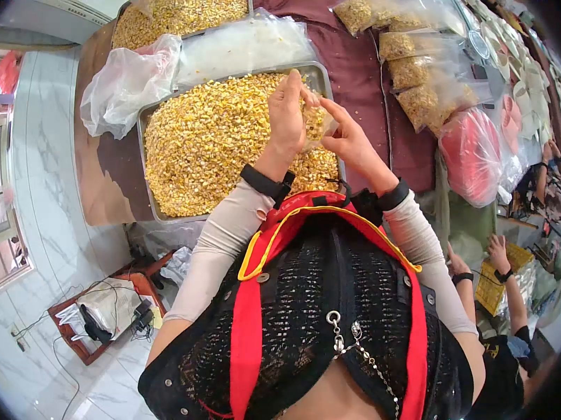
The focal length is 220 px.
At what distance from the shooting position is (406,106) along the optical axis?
0.501m

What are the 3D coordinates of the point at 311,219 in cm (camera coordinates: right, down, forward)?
(4.6, 1.4, 31.9)

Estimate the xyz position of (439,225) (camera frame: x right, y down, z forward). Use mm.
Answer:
(542, 56, 581)

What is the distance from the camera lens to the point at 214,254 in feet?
0.957

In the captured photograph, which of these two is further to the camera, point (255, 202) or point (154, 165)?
point (154, 165)

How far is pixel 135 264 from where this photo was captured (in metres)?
1.203

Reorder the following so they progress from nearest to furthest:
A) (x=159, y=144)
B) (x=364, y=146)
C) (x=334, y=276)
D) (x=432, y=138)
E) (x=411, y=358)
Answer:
(x=411, y=358), (x=334, y=276), (x=364, y=146), (x=159, y=144), (x=432, y=138)

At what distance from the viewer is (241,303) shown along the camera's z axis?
174 millimetres

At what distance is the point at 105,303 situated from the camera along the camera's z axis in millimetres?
777

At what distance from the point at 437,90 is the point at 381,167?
1.468ft

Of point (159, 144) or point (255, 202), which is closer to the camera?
point (255, 202)

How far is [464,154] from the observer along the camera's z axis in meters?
0.443

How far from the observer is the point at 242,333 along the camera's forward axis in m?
0.147

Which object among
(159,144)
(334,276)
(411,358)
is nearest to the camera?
(411,358)

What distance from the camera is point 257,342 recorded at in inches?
5.55

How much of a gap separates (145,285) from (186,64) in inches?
46.33

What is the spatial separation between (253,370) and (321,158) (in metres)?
0.512

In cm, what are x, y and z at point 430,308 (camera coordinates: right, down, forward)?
(15.3, 9.9, 16.0)

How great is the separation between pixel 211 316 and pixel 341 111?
1.069 ft

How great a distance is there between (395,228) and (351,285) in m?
0.185

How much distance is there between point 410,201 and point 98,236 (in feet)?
5.554

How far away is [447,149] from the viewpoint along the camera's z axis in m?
0.508

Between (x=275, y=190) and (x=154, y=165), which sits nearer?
(x=275, y=190)
